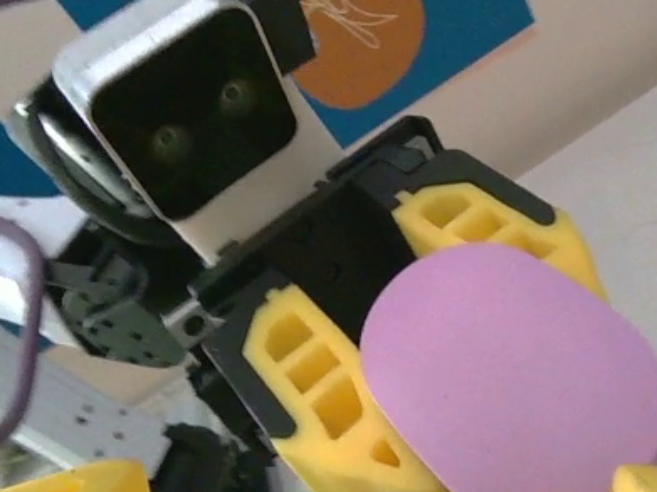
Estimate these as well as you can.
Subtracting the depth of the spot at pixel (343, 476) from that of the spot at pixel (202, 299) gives 1.8 inches.
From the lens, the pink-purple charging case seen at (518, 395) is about 4.0 inches away.
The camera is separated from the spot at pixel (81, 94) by 5.3 inches.
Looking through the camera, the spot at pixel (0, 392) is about 17.9 inches away.
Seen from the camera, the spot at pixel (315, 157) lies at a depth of 7.5 inches.
